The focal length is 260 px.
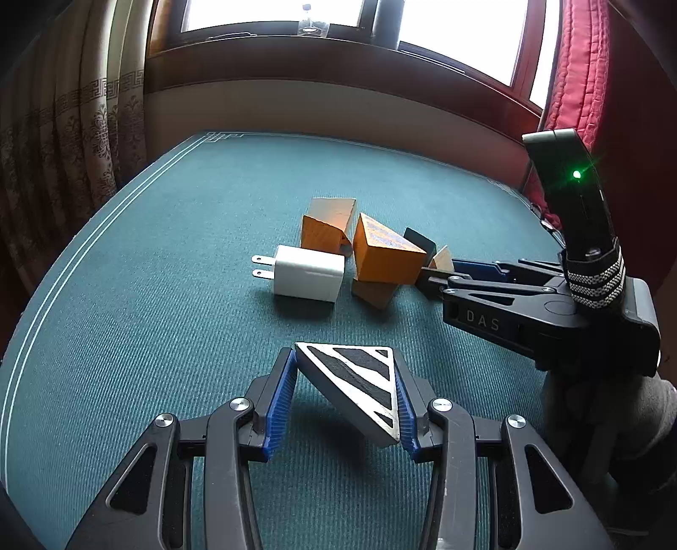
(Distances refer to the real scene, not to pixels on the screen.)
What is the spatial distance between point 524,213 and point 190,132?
0.77 meters

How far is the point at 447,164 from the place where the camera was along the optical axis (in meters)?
0.52

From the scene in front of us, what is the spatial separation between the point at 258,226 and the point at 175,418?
18.6 centimetres

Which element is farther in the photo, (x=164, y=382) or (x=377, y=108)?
(x=377, y=108)

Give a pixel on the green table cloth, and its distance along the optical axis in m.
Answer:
[127,296], 0.143 m

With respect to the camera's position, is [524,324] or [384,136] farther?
[384,136]

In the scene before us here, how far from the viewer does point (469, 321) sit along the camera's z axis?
0.384ft

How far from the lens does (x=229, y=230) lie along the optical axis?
0.21 meters

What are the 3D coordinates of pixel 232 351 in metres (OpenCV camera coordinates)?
(-0.061, 0.037, 0.138)

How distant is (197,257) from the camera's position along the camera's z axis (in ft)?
0.60

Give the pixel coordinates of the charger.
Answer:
(307,273)

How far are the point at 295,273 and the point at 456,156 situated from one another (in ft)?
1.95

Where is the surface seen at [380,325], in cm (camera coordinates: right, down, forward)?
(2.7, 2.6, 17.0)

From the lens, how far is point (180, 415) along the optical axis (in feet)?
0.34

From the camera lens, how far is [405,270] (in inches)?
6.69

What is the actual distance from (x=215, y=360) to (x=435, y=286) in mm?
155

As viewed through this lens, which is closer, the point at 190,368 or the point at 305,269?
the point at 190,368

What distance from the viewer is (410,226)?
0.27 meters

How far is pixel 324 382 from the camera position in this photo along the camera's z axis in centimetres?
10.0
